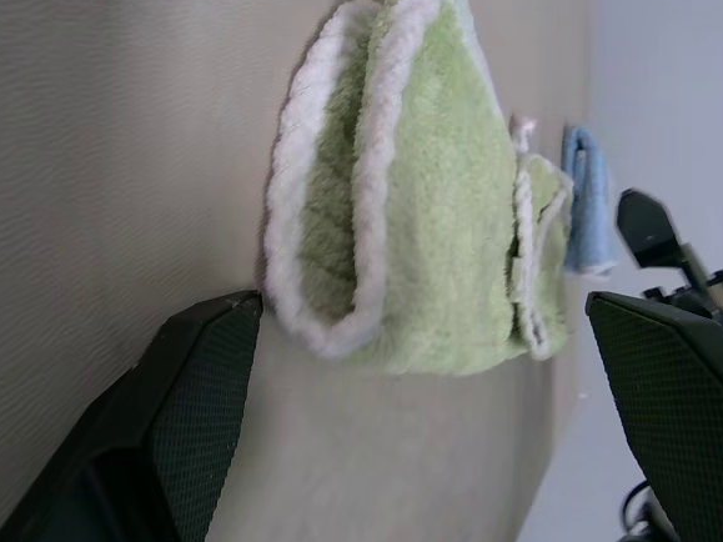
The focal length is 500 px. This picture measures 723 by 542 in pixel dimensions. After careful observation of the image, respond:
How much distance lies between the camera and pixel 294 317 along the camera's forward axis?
0.310 feet

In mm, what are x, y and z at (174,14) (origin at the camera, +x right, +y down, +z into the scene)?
(-31, -42, 80)

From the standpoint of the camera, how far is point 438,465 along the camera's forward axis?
203 millimetres

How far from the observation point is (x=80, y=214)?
0.07 m

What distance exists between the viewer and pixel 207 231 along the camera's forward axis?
0.291 feet

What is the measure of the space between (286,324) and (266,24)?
0.06 metres

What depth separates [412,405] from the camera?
6.94 inches

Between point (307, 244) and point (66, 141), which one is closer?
point (66, 141)

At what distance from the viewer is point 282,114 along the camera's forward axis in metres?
0.10

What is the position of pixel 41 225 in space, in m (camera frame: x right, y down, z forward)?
(-0.043, -0.006, 0.067)

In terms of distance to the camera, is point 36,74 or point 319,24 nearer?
point 36,74

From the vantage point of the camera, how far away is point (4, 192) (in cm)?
6.2

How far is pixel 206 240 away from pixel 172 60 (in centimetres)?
3.0

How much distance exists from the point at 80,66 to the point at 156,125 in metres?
0.01

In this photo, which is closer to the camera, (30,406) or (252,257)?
(30,406)

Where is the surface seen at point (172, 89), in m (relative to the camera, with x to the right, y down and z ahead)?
(-0.031, -0.030, 0.081)

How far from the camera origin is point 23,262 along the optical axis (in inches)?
2.58

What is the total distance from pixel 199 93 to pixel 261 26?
2.2 centimetres

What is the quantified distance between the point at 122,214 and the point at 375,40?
0.199 feet

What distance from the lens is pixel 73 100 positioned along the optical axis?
0.07 metres

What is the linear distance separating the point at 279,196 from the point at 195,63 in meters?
0.03
